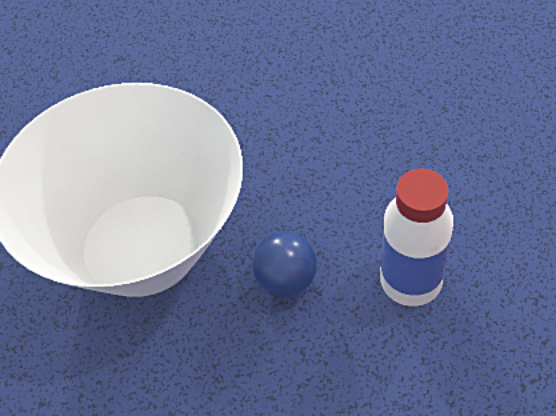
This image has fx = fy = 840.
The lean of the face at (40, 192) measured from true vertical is 25 degrees.
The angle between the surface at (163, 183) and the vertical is 26 degrees.
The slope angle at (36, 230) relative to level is 65 degrees.
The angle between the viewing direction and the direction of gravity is 34 degrees.
